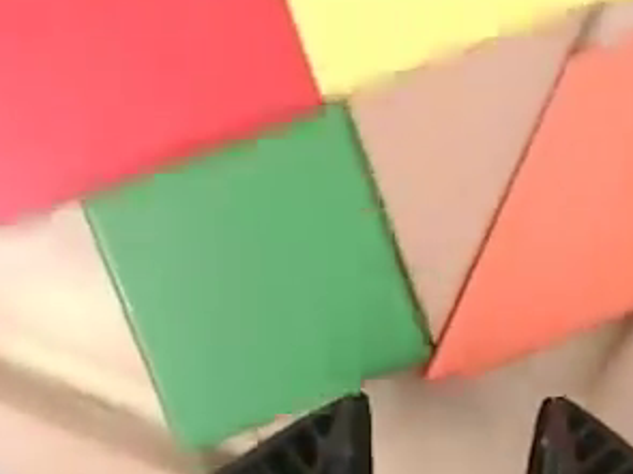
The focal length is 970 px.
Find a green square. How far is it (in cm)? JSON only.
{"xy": [249, 256], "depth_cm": 13.6}
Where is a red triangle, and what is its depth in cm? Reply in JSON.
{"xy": [101, 31], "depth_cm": 13.0}
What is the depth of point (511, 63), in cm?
13.8
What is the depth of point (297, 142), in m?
0.135
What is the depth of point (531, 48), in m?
0.138
